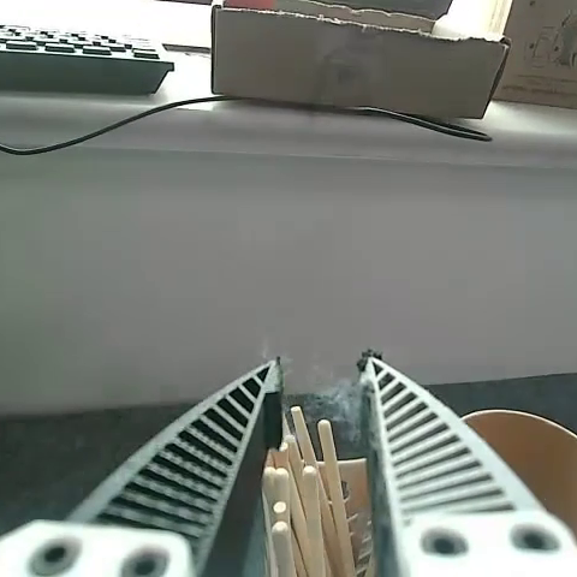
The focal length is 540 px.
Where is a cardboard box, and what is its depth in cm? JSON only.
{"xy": [356, 59], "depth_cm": 33.2}
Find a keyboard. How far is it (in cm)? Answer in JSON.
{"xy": [45, 54], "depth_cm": 30.6}
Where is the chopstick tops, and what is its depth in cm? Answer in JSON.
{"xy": [303, 494], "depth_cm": 21.9}
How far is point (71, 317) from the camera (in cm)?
42.4
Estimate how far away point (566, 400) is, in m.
0.554
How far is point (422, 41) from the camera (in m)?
0.328
